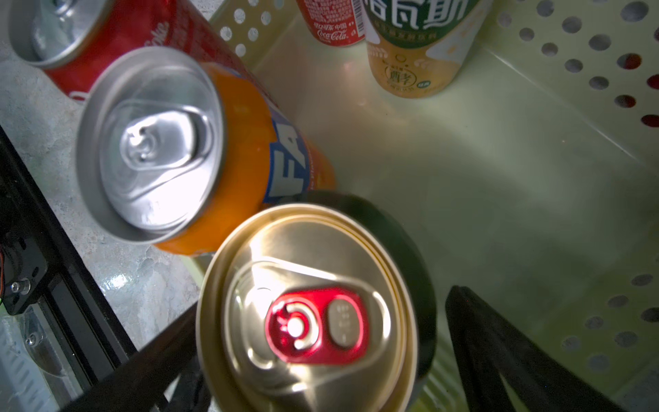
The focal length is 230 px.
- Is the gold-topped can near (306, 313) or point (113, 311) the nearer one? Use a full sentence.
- Depth-wise, of the gold-topped can near (306, 313) and point (113, 311), the nearer is the gold-topped can near (306, 313).
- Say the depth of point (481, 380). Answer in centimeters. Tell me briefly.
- The camera is separated from point (481, 380) by 7.4 centimeters.
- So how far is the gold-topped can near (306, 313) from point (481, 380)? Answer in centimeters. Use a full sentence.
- The direct distance between the gold-topped can near (306, 313) and point (481, 380) works out to 6.1 centimeters.
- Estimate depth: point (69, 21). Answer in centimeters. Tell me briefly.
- Point (69, 21) appears at a camera distance of 8.0 centimeters.
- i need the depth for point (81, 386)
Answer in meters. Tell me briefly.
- The camera is separated from point (81, 386) by 0.207 meters.
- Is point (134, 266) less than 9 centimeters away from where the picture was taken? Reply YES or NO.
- NO
